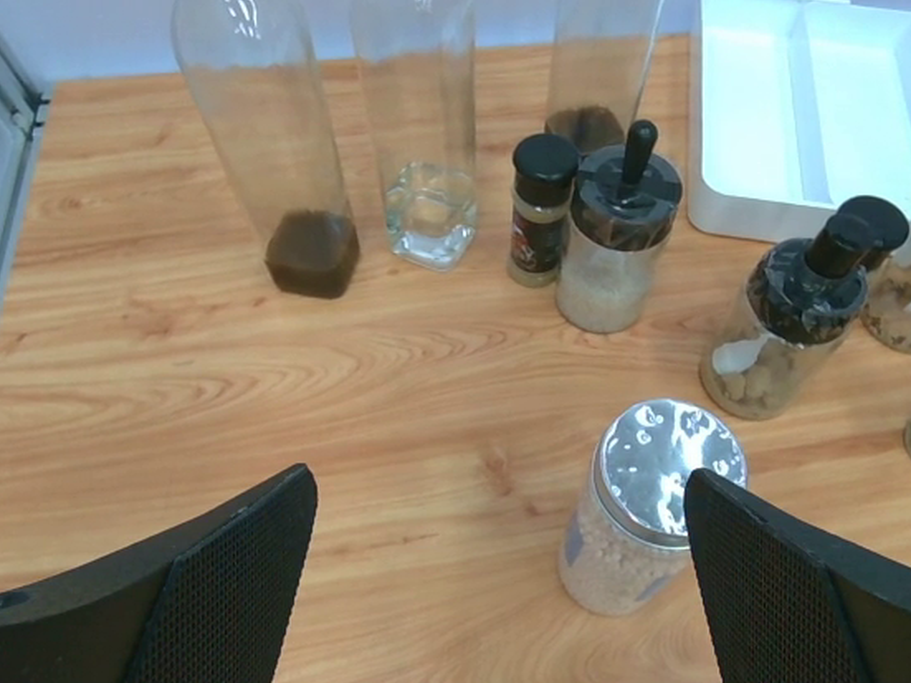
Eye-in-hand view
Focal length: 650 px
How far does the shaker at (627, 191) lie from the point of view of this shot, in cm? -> Approximately 36.2 cm
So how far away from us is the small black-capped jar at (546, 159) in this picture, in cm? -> Approximately 38.3 cm
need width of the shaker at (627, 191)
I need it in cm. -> Approximately 5.9 cm
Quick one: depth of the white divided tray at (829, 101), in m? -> Approximately 0.570 m
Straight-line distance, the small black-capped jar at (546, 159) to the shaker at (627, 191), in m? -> Approximately 0.055 m
